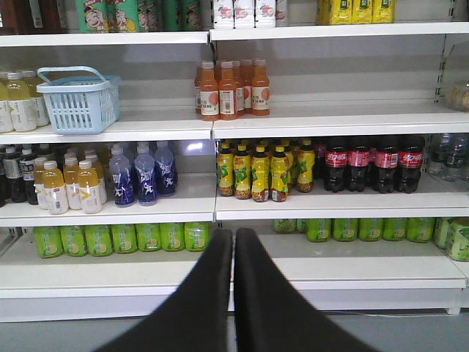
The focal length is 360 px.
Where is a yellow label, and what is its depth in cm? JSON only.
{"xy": [279, 169], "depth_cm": 126.3}
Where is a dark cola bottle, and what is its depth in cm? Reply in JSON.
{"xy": [335, 148], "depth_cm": 132.1}
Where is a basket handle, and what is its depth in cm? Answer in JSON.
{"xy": [67, 69], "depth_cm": 106.0}
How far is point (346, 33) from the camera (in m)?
1.053
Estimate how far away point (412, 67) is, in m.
1.423
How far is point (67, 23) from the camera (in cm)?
135.9
